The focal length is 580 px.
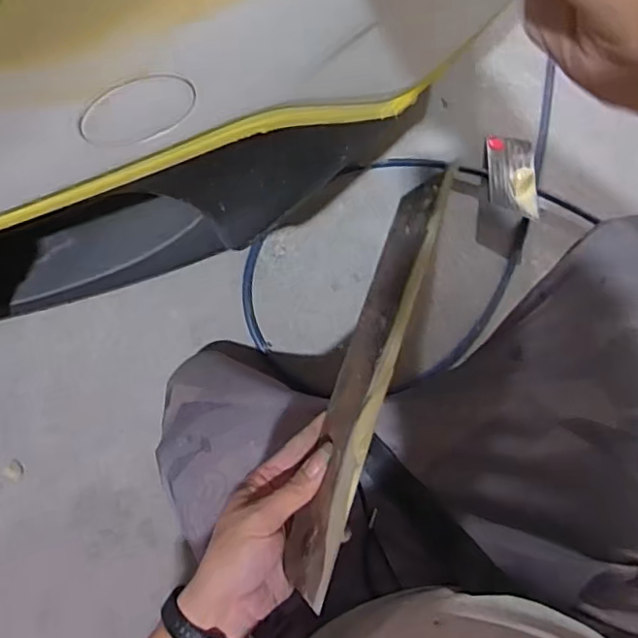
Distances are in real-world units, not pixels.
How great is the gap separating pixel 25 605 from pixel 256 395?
0.45 meters

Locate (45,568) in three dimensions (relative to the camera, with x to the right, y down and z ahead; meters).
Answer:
(-0.362, 0.330, 0.784)

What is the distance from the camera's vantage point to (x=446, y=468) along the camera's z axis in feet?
1.75

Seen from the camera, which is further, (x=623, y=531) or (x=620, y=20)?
(x=623, y=531)

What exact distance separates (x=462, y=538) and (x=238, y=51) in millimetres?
434

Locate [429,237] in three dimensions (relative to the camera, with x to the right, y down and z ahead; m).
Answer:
(0.080, -0.060, 0.415)

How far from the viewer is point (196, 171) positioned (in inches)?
16.69

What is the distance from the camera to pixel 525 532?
0.49 meters

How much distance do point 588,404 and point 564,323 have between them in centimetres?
6.9

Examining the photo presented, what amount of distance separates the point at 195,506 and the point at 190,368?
175 mm

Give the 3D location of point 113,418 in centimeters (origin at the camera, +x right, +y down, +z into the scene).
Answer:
(-28.4, 13.7, 81.2)

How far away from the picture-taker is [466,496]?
1.705 ft

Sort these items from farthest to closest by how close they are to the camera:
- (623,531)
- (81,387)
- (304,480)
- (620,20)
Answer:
(81,387) > (623,531) > (304,480) > (620,20)

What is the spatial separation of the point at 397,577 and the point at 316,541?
18.4cm

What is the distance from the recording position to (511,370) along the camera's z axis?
508 millimetres

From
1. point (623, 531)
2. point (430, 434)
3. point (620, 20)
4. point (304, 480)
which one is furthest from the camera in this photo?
point (430, 434)

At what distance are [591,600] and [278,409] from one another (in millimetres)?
342

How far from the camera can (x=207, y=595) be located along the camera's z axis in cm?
40.5

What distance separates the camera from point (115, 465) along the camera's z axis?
2.651 feet

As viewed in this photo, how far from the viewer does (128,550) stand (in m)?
0.80

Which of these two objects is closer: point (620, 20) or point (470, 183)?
point (620, 20)

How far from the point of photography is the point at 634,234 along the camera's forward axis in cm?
46.2
